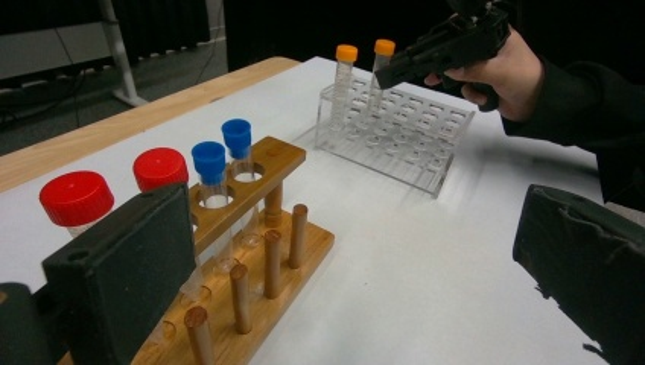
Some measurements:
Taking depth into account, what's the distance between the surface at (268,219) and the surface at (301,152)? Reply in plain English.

Measured in 3D, the distance from the surface at (268,219) to the surface at (301,152) is 6.7 centimeters.

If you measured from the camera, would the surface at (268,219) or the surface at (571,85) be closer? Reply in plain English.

Between the surface at (268,219) and the surface at (571,85), the one closer to the camera is the surface at (268,219).

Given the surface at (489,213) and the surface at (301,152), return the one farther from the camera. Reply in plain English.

As for the surface at (489,213) and the surface at (301,152), the farther away is the surface at (489,213).

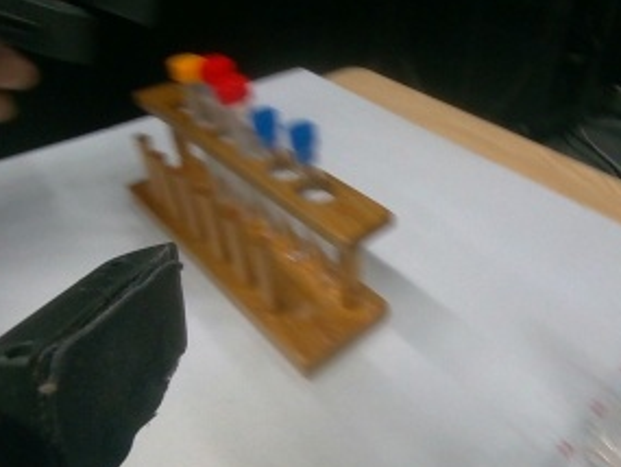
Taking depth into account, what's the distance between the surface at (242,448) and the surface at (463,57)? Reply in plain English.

Measured in 3D, the distance from the surface at (242,448) to the surface at (463,57) is 146.6 centimeters.

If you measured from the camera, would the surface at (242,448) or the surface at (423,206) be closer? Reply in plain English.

Between the surface at (242,448) and the surface at (423,206), the one closer to the camera is the surface at (242,448).

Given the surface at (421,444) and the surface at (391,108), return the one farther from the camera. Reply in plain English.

As for the surface at (421,444) and the surface at (391,108), the farther away is the surface at (391,108).

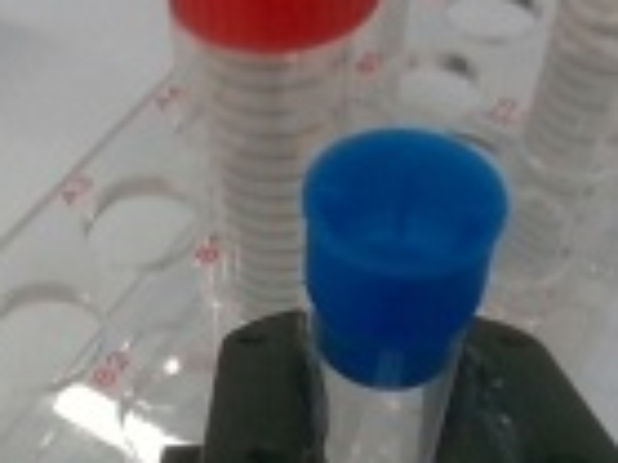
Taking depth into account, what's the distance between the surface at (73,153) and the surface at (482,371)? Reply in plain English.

Measured in 3D, the distance from the surface at (73,153) to the surface at (482,371) is 18.4 centimeters.

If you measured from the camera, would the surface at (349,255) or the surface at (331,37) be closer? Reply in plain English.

Between the surface at (349,255) and the surface at (331,37), the one closer to the camera is the surface at (349,255).

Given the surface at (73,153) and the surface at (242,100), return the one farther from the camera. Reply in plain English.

As for the surface at (73,153) and the surface at (242,100), the farther away is the surface at (73,153).

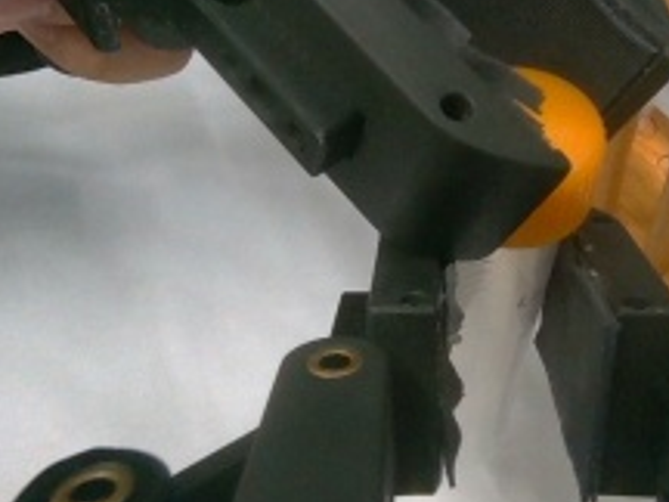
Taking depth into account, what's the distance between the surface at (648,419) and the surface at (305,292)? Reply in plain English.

Measured in 3D, the distance from the surface at (648,419) to the surface at (305,292) is 18.6 centimeters.

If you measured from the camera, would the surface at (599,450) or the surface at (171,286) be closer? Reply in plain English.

Between the surface at (599,450) and the surface at (171,286), the one closer to the camera is the surface at (599,450).

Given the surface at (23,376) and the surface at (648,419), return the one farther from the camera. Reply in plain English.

As for the surface at (23,376) and the surface at (648,419), the farther away is the surface at (23,376).

